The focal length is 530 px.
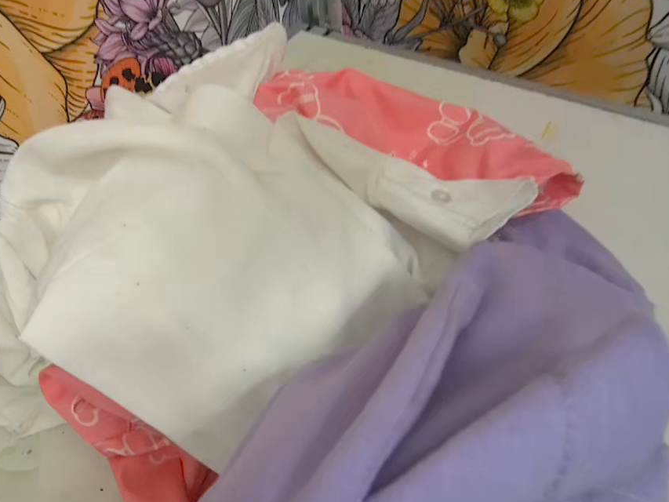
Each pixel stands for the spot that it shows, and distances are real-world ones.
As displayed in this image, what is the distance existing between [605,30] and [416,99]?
23.6 cm

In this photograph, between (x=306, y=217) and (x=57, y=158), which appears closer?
(x=306, y=217)

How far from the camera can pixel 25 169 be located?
1.055 ft

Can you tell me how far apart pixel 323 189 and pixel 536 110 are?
306 mm

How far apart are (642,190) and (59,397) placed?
0.435 metres

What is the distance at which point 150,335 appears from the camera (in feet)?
0.725

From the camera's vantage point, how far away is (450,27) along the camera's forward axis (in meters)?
0.656

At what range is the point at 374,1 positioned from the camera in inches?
27.30

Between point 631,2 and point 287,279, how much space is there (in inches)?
17.95

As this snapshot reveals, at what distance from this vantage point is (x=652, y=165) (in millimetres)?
467

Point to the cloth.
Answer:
(452, 494)

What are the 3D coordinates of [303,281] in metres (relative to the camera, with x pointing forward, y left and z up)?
(0.254, 0.017, -0.014)

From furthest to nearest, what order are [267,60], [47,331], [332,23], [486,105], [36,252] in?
[332,23] → [486,105] → [267,60] → [36,252] → [47,331]

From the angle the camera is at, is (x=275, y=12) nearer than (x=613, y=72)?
No

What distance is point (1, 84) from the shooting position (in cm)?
43.9

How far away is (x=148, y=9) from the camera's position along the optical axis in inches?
21.20

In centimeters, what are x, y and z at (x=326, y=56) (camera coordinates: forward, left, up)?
(62.7, 1.6, 20.0)

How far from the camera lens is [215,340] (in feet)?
0.747
